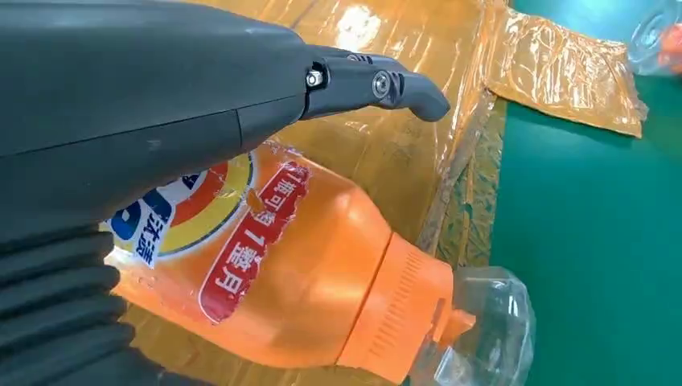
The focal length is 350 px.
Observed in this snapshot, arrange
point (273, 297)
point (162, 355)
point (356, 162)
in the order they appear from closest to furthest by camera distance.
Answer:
1. point (273, 297)
2. point (162, 355)
3. point (356, 162)

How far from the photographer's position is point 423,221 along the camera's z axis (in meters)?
0.176

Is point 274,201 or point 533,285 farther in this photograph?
point 533,285

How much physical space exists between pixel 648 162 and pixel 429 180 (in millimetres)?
138

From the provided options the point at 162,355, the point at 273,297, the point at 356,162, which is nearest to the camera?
the point at 273,297

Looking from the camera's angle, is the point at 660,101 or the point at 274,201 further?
the point at 660,101

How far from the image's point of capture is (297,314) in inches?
3.94

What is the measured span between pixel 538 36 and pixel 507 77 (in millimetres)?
53

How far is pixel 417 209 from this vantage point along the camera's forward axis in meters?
0.180

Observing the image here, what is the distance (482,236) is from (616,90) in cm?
15.3

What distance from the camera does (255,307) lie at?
101mm

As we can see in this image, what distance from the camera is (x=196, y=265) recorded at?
0.332 ft

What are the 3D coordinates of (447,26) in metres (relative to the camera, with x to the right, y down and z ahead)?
(0.073, -0.122, 0.247)

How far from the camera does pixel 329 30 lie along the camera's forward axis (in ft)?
0.783

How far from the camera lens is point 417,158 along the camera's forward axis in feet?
0.635

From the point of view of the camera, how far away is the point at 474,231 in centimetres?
17.6

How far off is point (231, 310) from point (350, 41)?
196 mm

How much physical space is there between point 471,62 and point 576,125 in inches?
3.04

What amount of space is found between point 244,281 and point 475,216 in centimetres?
12.5

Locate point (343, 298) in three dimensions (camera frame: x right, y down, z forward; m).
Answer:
(-0.001, 0.030, 0.101)

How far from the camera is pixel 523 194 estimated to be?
0.189m

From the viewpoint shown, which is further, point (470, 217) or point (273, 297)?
point (470, 217)

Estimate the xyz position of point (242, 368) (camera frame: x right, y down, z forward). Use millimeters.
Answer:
(-42, 70, 138)
